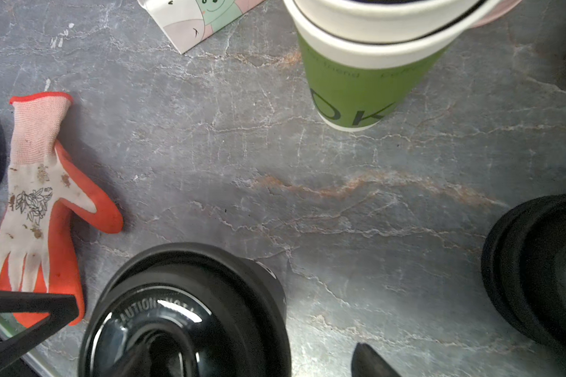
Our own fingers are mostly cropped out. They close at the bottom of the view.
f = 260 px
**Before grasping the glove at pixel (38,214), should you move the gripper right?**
No

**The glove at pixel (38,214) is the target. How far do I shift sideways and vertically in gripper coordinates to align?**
20.2 centimeters left / 2.2 centimeters down

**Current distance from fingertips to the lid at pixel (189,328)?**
2.8 centimeters

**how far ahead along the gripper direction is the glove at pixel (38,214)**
15.6 centimeters

